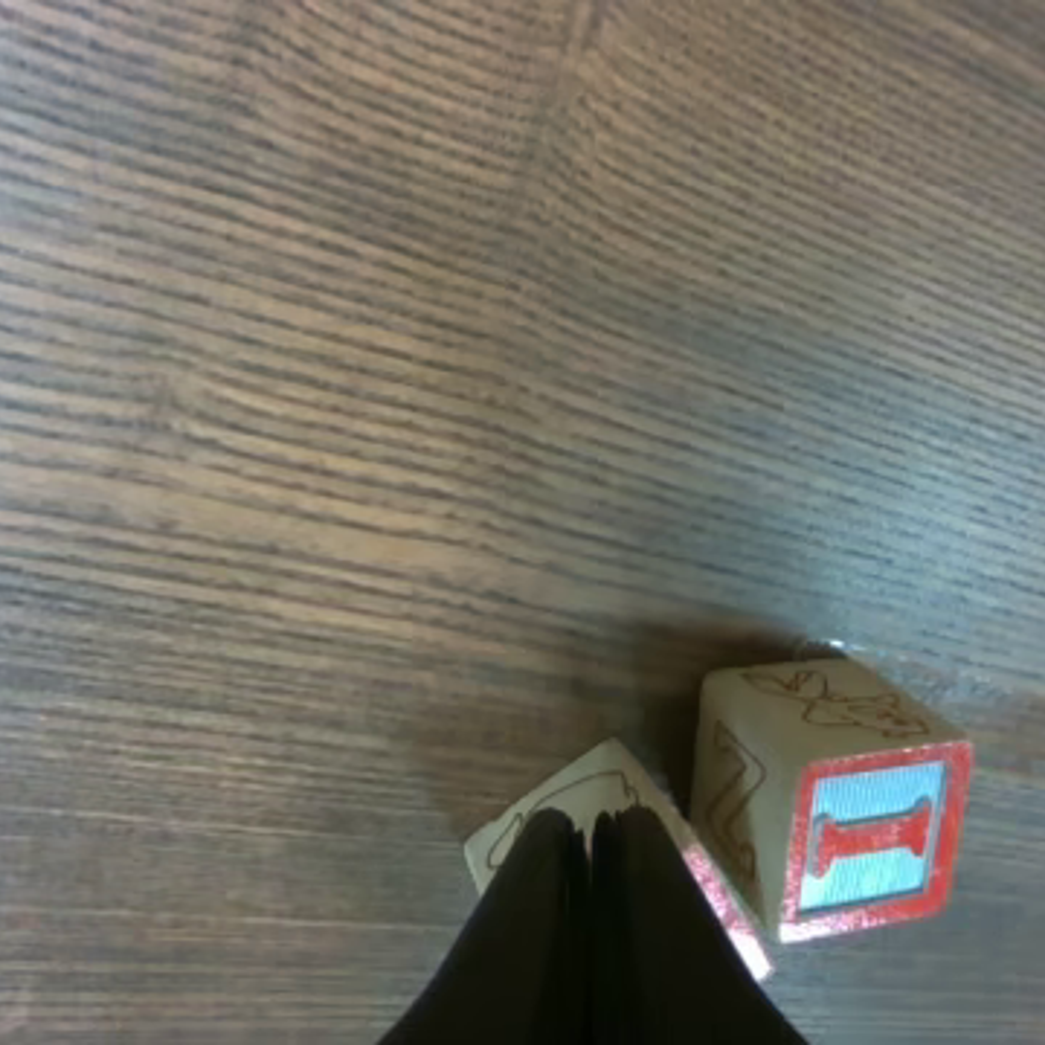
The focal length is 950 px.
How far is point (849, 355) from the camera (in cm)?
14.9
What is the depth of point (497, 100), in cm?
12.2
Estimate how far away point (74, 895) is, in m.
0.13
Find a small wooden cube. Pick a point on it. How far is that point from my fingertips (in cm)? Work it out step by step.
Where the fingertips would meet: at (592, 858), depth ≈ 9.5 cm
Small wooden cube: at (834, 764), depth ≈ 12.9 cm
Ahead = object depth - fingertip depth = 12.9 - 9.5 = 3.4 cm
Right of the fingertips ≈ 3.3 cm
Down from the fingertips ≈ -0.1 cm
Distance = √(ahead² + right² + down²) = √(3.4² + 3.3² + (-0.1)²) = 4.7 cm
